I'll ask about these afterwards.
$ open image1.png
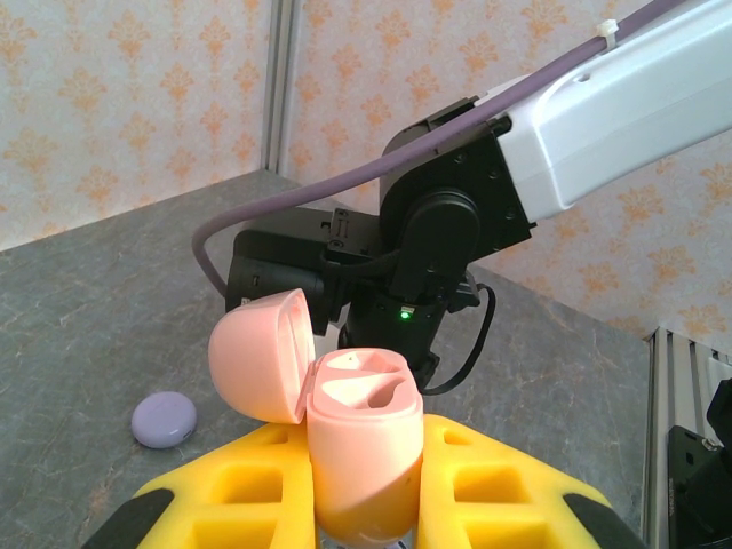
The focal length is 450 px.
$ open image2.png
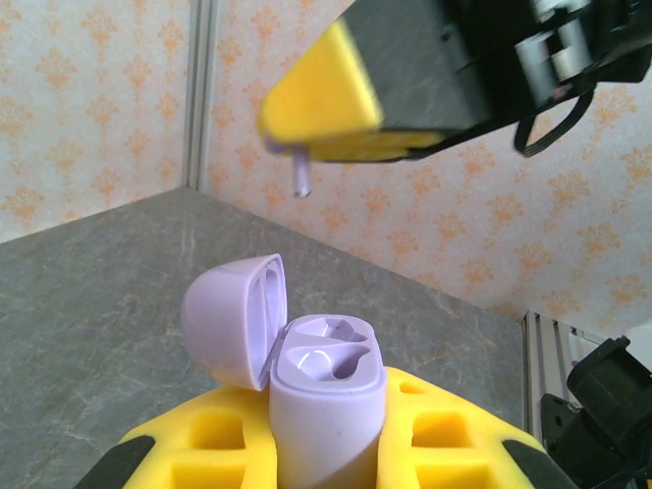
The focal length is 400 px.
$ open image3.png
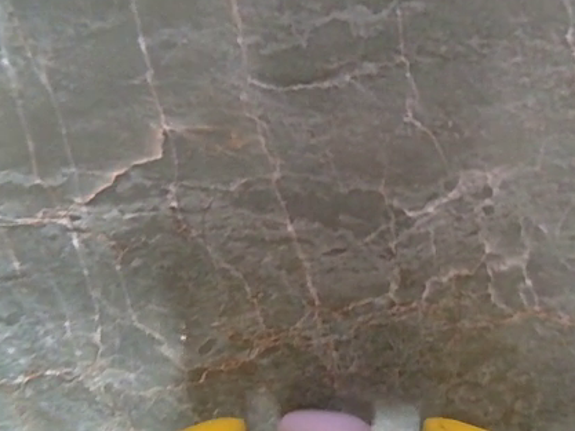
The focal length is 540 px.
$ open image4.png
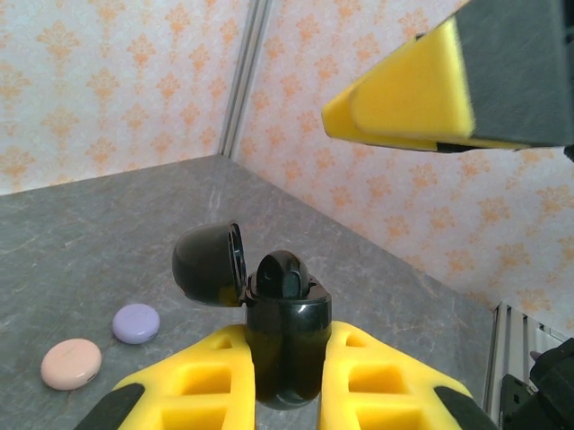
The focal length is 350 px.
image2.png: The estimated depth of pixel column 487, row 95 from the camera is 13.9 centimeters.
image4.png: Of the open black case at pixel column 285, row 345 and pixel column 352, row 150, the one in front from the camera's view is the open black case at pixel column 285, row 345.
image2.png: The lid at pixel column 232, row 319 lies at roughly 6.3 centimeters from the camera.
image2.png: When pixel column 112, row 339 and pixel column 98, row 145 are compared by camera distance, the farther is pixel column 98, row 145.
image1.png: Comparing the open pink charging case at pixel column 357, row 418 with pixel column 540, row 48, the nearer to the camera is the open pink charging case at pixel column 357, row 418.
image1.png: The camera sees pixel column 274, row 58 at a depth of 78.1 centimeters.
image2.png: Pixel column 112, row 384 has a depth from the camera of 39.2 centimeters.
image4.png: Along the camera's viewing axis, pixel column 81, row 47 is 54.8 centimeters out.
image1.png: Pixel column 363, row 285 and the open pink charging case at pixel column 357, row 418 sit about 18.2 centimeters from each other.
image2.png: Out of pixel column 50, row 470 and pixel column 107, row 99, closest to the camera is pixel column 50, row 470.
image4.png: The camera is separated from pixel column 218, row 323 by 44.1 centimeters.
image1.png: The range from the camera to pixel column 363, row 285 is 25.1 centimeters.
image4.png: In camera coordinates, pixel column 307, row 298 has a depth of 7.7 centimeters.
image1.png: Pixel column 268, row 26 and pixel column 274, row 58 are 5.0 centimeters apart.
